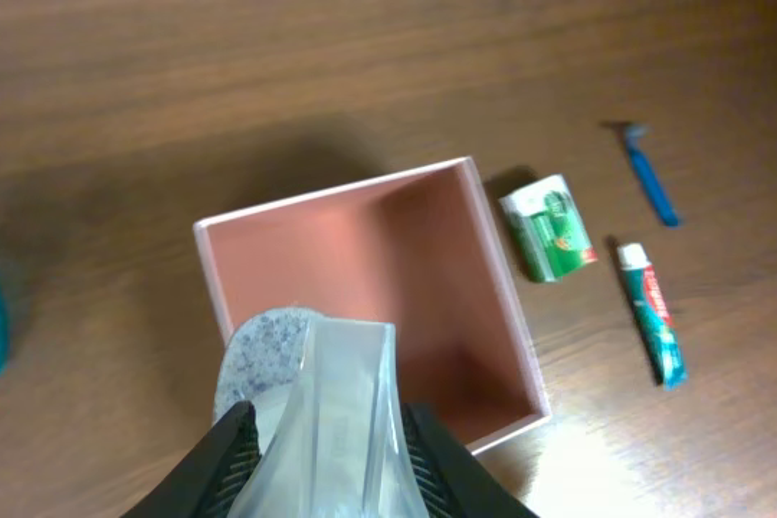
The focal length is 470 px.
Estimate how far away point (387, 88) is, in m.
0.428
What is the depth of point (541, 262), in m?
0.416
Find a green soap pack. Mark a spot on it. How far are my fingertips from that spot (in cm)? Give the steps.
Where the fingertips would meet: pixel (328, 425), depth ≈ 9.5 cm
Green soap pack: pixel (541, 210), depth ≈ 41.7 cm
Forward = object depth - fingertip depth = 41.7 - 9.5 = 32.2 cm
Right of the fingertips ≈ 18.8 cm
Down from the fingertips ≈ -7.8 cm
Total distance = √(forward² + right² + down²) = √(32.2² + 18.8² + (-7.8)²) = 38.1 cm
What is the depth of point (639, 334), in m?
0.459
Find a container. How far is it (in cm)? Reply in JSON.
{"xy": [376, 249], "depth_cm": 40.5}
